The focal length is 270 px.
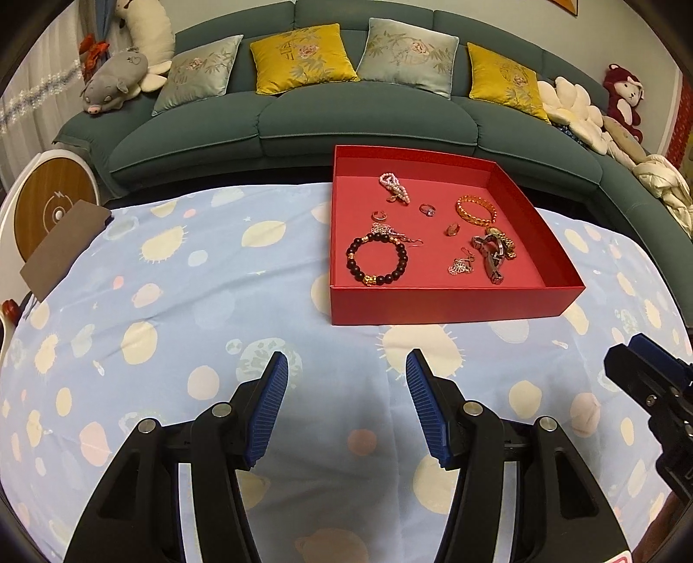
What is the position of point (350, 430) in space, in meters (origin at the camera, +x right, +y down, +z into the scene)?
(0.001, 0.093, 0.163)

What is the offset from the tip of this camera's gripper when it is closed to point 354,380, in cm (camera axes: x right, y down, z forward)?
(0.5, 2.9, 5.5)

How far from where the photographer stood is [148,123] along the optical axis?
0.716 meters

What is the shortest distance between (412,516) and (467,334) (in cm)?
15.0

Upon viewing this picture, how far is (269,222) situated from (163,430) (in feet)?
0.859

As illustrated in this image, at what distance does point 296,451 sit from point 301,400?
3.7 cm

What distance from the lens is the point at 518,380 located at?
181mm

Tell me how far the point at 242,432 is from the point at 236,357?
0.137m

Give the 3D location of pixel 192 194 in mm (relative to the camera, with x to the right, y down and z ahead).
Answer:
(-225, -140, 325)

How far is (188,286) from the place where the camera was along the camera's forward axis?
0.233m

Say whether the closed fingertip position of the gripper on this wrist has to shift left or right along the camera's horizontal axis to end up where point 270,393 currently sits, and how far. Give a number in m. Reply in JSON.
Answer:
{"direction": "left", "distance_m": 0.029}

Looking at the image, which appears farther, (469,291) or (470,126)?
(470,126)

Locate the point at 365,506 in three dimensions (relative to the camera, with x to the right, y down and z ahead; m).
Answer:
(0.011, 0.136, 0.130)

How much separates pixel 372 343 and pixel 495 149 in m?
0.851

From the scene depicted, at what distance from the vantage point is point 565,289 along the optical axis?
0.180m

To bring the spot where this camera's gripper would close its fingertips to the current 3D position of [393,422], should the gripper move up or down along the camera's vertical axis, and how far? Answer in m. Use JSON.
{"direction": "down", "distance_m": 0.055}

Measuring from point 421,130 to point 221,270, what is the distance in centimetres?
72.9

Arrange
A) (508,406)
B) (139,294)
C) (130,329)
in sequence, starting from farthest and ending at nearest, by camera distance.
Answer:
(139,294) > (130,329) > (508,406)

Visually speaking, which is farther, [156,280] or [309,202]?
[309,202]

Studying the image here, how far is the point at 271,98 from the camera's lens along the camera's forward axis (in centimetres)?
76.1

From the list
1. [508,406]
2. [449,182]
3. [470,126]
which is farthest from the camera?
[470,126]

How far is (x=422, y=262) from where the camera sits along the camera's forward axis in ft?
0.842

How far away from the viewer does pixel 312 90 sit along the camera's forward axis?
0.761 m

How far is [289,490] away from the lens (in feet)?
0.444

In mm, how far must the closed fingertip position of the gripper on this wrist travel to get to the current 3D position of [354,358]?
67

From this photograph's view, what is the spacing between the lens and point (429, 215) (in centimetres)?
30.4

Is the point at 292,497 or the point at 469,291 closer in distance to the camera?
the point at 292,497
